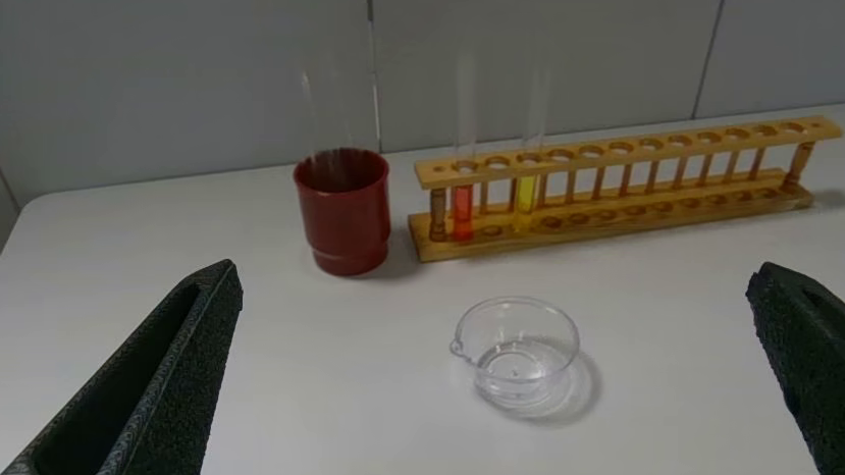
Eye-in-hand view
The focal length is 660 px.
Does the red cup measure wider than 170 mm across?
No
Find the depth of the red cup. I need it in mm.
The depth is 592 mm.
